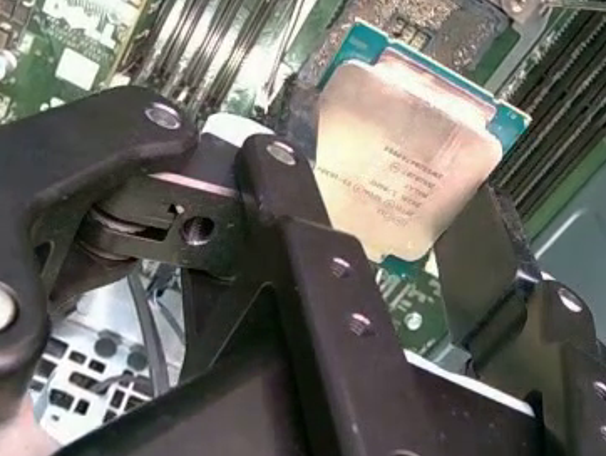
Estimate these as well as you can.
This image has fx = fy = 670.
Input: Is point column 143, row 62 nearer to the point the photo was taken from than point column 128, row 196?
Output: no
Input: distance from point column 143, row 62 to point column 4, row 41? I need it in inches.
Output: approximately 1.9 inches
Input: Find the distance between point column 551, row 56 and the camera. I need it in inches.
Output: approximately 8.8 inches
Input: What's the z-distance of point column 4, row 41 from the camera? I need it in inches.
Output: approximately 9.3 inches
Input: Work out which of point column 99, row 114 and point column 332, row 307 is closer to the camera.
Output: point column 332, row 307
